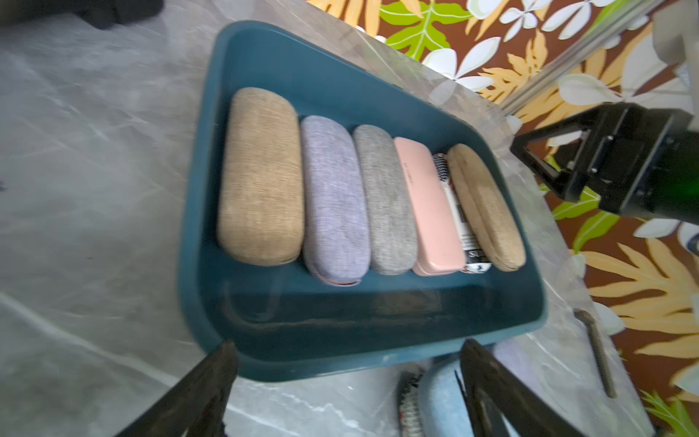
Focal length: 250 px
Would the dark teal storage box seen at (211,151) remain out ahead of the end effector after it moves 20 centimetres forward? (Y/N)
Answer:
N
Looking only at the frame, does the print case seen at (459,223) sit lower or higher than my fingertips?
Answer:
Higher
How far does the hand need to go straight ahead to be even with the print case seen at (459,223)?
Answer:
20.5 centimetres
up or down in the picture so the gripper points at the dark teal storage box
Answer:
Up
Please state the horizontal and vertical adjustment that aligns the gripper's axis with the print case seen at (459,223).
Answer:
Right: 14.0 centimetres and down: 5.7 centimetres
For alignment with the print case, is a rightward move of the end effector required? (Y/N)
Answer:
Y
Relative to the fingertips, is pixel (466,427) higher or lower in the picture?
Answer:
Lower
